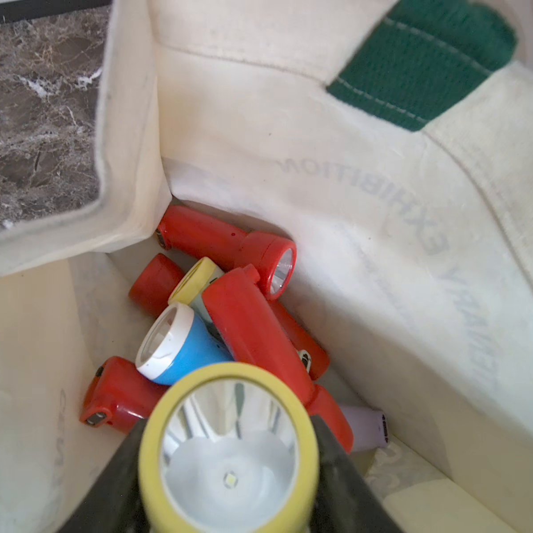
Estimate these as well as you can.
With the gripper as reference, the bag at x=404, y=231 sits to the right.
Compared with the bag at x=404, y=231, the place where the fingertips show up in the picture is lower.
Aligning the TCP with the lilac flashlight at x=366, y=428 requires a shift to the right.
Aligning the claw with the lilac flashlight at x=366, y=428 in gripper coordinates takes 0.12 metres right and 0.15 metres down.
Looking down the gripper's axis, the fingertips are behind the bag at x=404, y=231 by 0.07 metres.
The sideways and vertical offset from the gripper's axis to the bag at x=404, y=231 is 0.08 metres right and 0.04 metres up.
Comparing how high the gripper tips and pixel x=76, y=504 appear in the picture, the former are higher.
